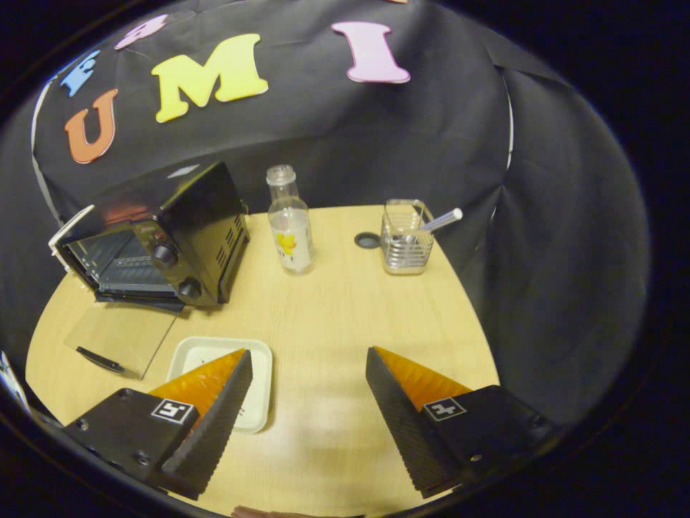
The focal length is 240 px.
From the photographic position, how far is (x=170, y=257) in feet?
0.728

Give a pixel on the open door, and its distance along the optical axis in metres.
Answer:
[120, 337], 0.250 metres

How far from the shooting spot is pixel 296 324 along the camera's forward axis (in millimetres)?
313

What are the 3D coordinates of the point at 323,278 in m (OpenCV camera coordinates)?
(-0.035, 0.036, 0.387)

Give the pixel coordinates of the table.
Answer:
(347, 316)

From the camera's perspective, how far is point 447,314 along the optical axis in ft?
1.068

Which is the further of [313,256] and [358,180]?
[358,180]

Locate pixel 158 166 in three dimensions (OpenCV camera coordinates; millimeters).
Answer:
(-554, -337, 483)

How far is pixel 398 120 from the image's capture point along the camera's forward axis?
0.522 metres

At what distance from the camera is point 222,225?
344 millimetres

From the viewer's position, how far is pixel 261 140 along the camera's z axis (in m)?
0.519

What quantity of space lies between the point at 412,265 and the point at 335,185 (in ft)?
1.290

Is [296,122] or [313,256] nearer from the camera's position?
[313,256]

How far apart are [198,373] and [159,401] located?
0.041 metres

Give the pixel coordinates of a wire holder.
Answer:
[407, 240]

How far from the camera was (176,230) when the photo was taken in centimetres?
22.0

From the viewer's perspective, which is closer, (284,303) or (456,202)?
(284,303)

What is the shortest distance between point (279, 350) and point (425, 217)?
13.29 inches

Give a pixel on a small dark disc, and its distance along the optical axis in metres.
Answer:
[366, 240], 0.464 metres

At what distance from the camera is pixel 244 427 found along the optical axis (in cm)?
18.4

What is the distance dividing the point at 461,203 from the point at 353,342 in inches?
26.59

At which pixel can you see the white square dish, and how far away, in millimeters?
(203, 357), 257 millimeters
